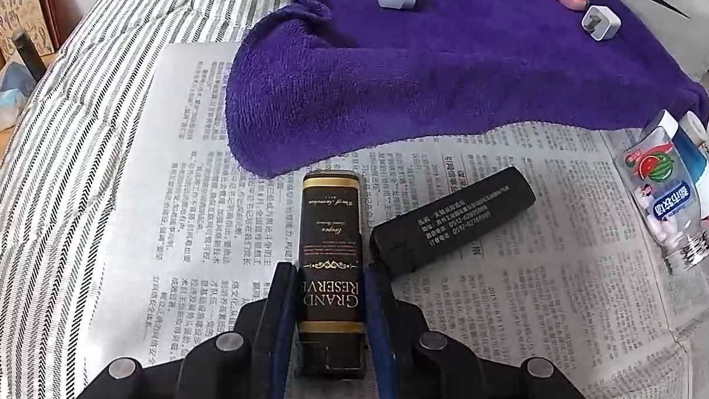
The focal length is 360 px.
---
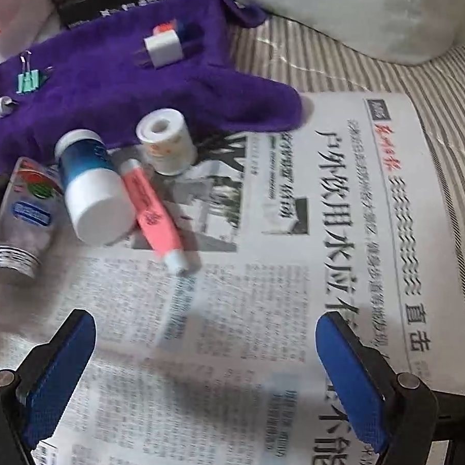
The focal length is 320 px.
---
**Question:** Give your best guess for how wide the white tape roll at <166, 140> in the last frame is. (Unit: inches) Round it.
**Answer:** 1 in

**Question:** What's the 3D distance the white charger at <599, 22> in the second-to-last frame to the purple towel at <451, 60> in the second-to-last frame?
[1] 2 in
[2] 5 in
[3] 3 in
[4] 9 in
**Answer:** 4

